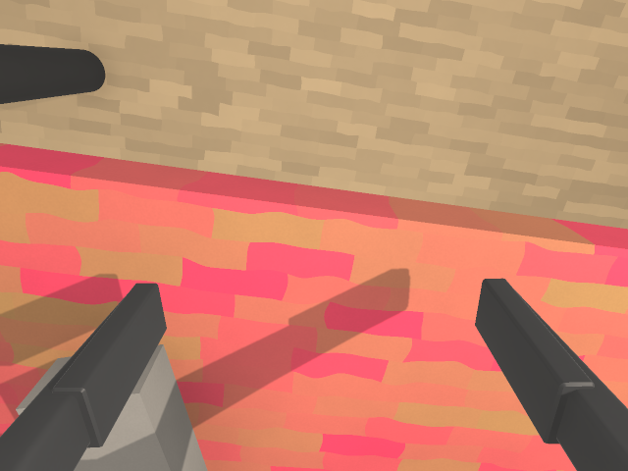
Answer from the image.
what depth is pixel (173, 50) at
Answer in mm. Format: JSON
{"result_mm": 909}
In terms of depth, which comes first from the camera: the block seen at (142, 425) or pixel (128, 95)? Format: JSON
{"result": "block seen at (142, 425)"}
Guess how far pixel (430, 235) is from the lens. Answer in mm. Format: JSON
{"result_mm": 135}
Determine whether pixel (410, 234) or pixel (232, 154) is closer to the camera. Format: JSON
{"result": "pixel (410, 234)"}
Please determine how far apart the block seen at (142, 425) and pixel (149, 222) are. Answer in mm. Format: JSON
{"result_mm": 66}
How far apart are pixel (430, 235) and pixel (601, 363) in real space, point to point in mm? Format: JSON
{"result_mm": 92}
What is the distance between the camera and pixel (601, 363) in mm? Format: JSON
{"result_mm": 159}
Would pixel (149, 222) be more than 200 millimetres from the camera in this shot? Format: JSON
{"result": false}
